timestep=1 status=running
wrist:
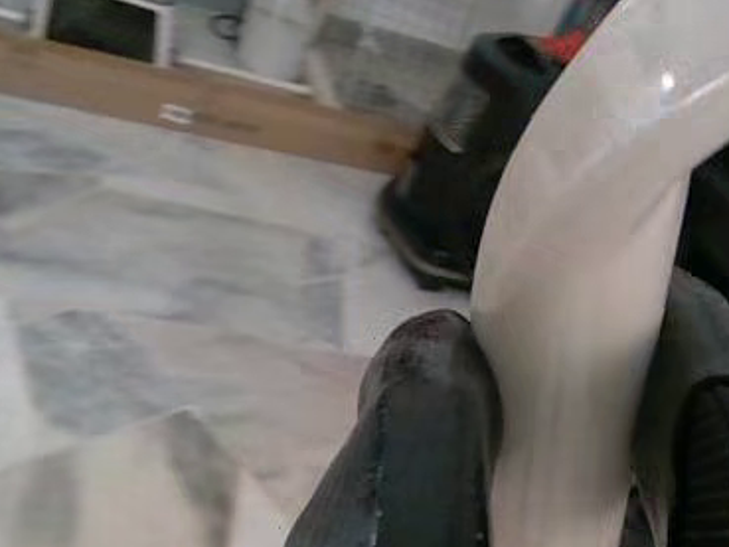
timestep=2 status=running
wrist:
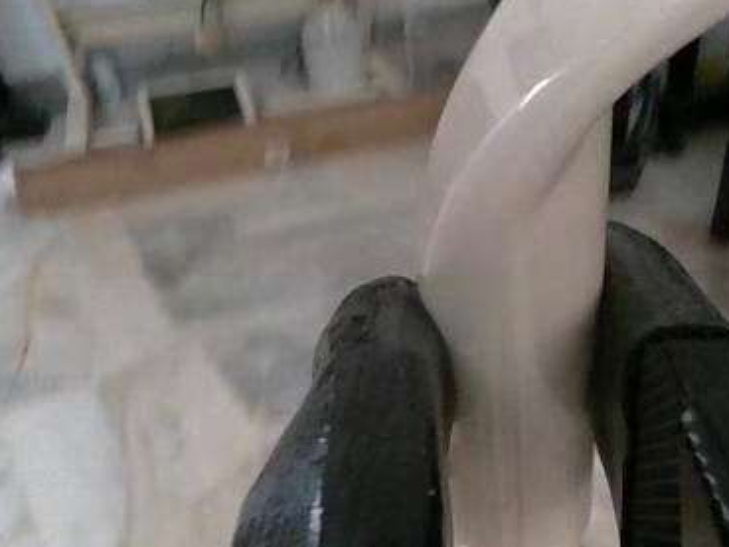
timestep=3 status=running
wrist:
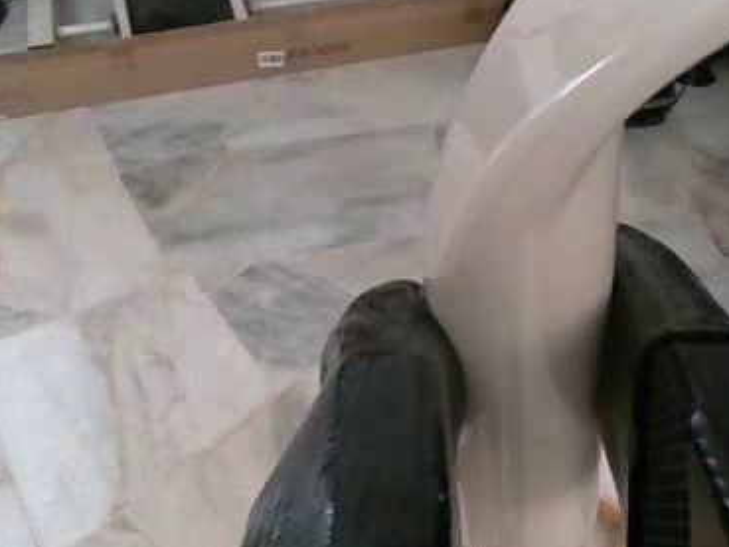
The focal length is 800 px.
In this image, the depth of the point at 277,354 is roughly 111.0 centimeters.
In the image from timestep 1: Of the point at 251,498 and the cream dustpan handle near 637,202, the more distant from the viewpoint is the point at 251,498.
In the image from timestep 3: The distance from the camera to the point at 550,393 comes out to 8.7 centimeters.
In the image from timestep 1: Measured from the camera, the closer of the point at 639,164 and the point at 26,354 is the point at 639,164.
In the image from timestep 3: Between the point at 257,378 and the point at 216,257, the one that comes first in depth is the point at 257,378.
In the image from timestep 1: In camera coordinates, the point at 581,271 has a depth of 7.6 centimeters.
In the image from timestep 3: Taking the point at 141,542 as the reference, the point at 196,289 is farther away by 31.2 centimeters.
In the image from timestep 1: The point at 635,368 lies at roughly 8.2 centimeters from the camera.
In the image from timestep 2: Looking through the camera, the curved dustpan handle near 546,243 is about 7.5 centimeters away.
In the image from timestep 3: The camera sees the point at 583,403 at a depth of 9.1 centimeters.
